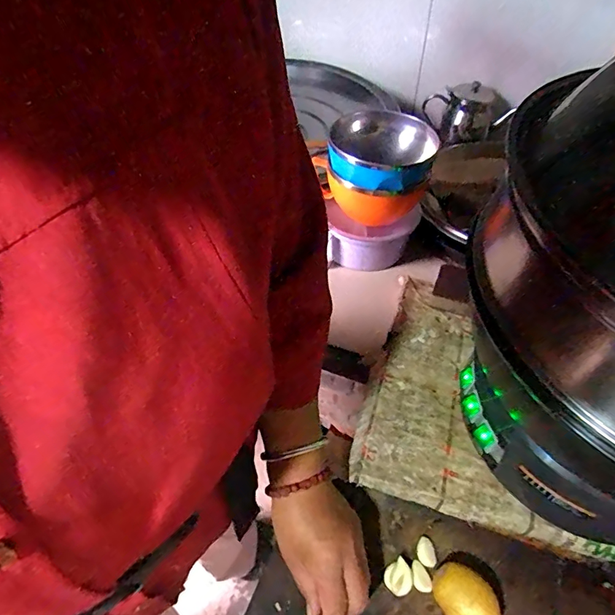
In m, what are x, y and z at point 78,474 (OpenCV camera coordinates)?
(-0.080, 0.059, 0.155)

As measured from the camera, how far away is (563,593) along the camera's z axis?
1.317 ft

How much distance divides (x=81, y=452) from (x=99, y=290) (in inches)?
2.25

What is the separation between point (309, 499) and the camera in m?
0.401

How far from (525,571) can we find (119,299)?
46.6cm

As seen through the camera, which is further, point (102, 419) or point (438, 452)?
point (438, 452)

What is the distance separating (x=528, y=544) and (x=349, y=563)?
20.2 centimetres

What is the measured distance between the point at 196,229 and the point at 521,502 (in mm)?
418

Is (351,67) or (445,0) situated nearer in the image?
(445,0)

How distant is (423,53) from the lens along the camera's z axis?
33.98 inches

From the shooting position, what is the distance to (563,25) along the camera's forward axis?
675 mm

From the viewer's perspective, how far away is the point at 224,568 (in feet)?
3.189

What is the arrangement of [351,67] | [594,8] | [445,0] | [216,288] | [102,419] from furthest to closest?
[351,67] > [445,0] > [594,8] > [216,288] > [102,419]

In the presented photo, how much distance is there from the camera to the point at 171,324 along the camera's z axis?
0.555ft

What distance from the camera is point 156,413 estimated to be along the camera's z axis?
0.172 metres

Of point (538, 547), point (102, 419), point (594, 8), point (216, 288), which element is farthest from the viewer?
point (594, 8)

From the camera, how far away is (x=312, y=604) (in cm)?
39.2

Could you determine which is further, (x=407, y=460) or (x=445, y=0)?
(x=445, y=0)

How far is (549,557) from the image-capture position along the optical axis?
0.422 m

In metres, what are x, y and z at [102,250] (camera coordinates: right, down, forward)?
(-0.067, -0.019, 0.145)

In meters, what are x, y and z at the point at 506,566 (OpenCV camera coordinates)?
(0.198, 0.257, 0.419)

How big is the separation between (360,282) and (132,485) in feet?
1.808

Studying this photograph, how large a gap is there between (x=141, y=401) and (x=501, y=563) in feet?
1.389
